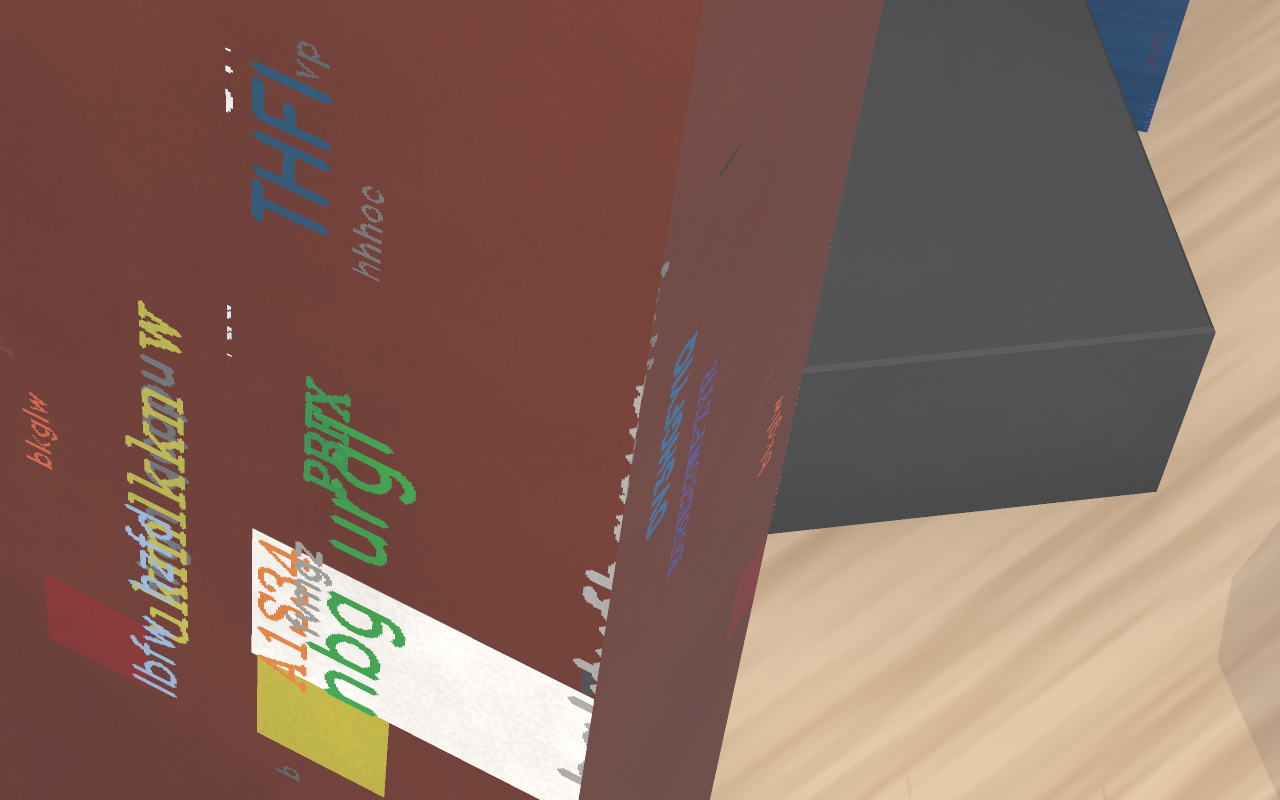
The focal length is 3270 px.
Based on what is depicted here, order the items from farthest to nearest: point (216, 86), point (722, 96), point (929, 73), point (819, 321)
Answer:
point (929, 73) > point (819, 321) > point (216, 86) > point (722, 96)

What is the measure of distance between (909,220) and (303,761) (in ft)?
0.582

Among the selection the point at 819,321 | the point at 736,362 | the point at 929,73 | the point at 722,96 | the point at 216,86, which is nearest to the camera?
the point at 722,96

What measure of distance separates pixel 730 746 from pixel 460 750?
5.60 inches

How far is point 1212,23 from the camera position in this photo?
0.684 meters

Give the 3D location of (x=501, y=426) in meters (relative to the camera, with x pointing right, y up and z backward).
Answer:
(-0.016, -0.003, -0.372)

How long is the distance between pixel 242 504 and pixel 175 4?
3.32 inches

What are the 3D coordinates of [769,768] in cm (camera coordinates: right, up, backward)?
(2.2, -6.3, -56.1)

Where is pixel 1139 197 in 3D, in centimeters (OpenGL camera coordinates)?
(8.9, 3.6, -58.5)

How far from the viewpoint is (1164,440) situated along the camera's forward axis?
59.2 centimetres

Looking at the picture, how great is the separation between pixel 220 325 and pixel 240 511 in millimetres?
35

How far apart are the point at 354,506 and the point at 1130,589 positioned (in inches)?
9.08

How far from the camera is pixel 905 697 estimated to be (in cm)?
57.3

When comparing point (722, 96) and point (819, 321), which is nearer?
point (722, 96)

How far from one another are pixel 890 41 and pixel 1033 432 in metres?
0.079

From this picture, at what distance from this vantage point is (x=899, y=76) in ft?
1.962

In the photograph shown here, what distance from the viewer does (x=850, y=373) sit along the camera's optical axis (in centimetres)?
55.7

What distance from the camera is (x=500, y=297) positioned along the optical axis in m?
0.355

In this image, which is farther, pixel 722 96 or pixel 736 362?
pixel 736 362

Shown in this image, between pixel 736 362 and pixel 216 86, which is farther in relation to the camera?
pixel 736 362

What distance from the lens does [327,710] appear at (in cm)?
43.7

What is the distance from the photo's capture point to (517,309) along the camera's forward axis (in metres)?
0.355

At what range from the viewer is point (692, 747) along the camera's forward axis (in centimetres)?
48.4
